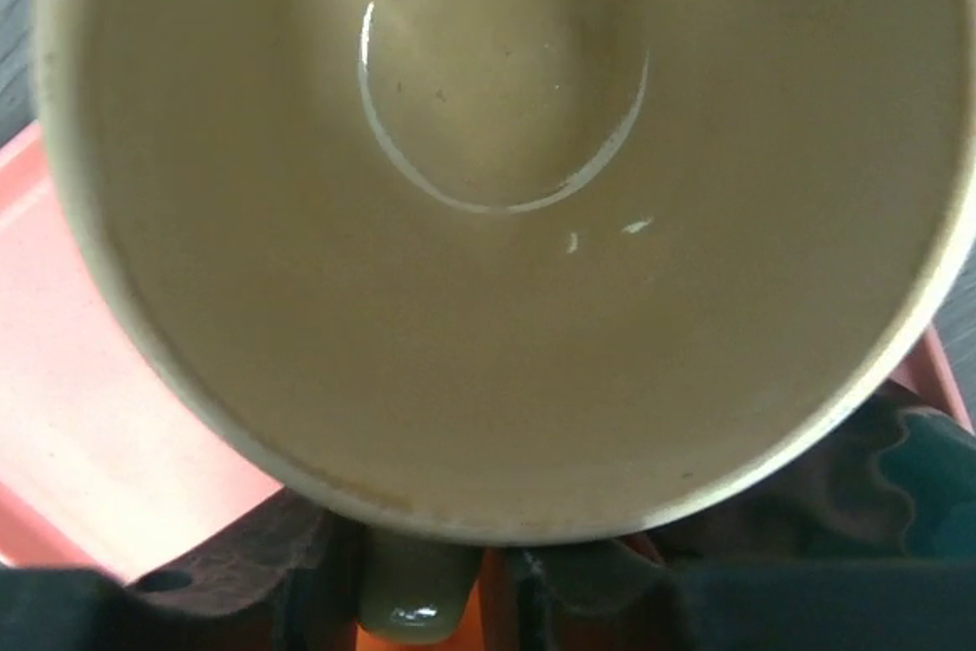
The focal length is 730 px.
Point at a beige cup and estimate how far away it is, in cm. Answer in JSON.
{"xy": [524, 210], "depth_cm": 13.4}
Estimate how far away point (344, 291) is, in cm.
11.1
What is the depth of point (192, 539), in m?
0.198
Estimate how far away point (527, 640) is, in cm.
6.6
